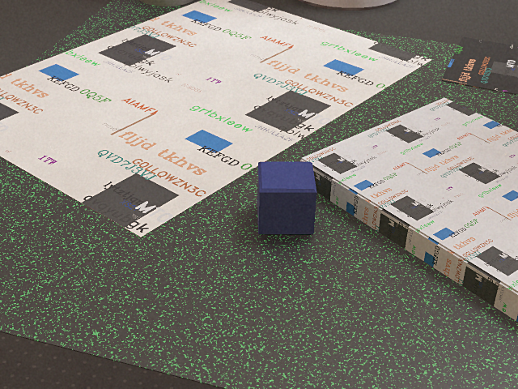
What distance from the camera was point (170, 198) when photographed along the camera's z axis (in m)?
0.453

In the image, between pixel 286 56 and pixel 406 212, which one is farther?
pixel 286 56

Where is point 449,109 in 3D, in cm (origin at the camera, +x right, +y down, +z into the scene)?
(12.0, -5.4, 51.8)

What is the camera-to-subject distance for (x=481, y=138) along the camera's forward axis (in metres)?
0.487

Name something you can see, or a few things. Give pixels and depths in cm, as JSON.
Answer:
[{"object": "block", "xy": [286, 198], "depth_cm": 41.4}]

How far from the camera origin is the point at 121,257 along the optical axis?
0.409 m

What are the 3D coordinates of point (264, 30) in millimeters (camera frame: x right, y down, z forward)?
(4, -131, 655)

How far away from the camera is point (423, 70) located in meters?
0.600

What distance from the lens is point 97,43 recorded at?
626 mm

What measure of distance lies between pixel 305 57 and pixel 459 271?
0.267 meters

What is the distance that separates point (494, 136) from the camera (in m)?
0.489

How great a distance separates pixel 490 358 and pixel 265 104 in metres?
0.251

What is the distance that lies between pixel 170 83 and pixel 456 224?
0.803 feet

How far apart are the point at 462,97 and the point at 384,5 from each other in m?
0.172

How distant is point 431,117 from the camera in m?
0.507

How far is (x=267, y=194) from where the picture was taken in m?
0.412

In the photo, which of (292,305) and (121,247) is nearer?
(292,305)

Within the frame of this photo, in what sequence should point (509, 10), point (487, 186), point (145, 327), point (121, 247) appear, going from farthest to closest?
1. point (509, 10)
2. point (487, 186)
3. point (121, 247)
4. point (145, 327)
